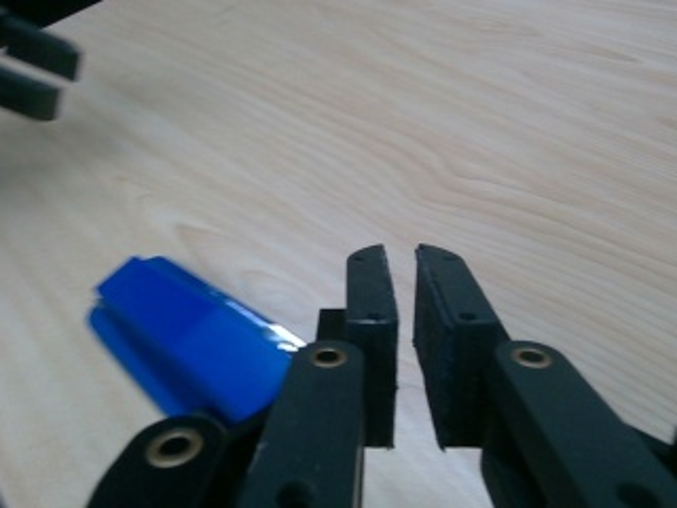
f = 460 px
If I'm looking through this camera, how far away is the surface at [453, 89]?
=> Looks like 304 millimetres.
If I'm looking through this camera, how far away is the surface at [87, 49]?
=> Looks like 427 millimetres.
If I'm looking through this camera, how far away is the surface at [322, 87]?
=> Looks like 330 millimetres.
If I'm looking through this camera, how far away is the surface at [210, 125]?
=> Looks like 322 millimetres.
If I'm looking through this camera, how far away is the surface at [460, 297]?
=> Looks like 80 millimetres.
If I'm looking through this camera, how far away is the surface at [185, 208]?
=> Looks like 274 millimetres.
